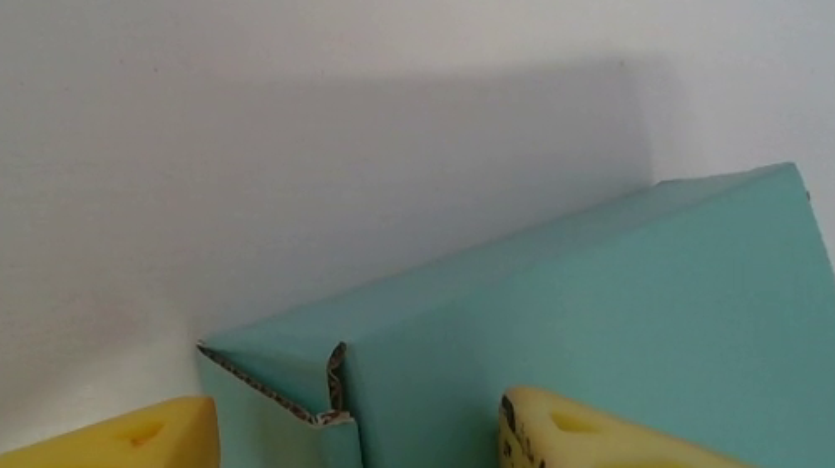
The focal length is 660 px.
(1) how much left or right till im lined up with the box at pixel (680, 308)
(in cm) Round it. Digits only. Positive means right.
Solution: 6
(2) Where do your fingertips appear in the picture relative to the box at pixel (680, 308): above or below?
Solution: below
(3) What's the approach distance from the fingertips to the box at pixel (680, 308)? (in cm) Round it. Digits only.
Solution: 3
